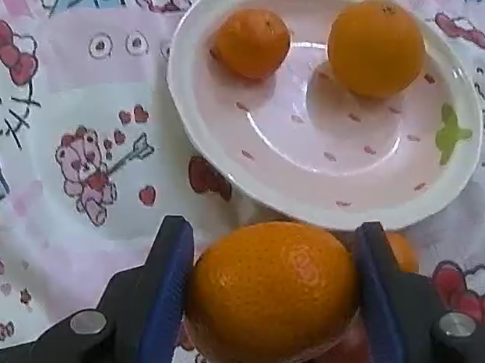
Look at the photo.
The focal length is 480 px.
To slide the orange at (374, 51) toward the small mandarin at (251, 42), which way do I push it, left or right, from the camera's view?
left

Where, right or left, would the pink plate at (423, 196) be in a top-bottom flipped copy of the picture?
right

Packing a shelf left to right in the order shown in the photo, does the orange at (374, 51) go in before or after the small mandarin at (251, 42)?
after

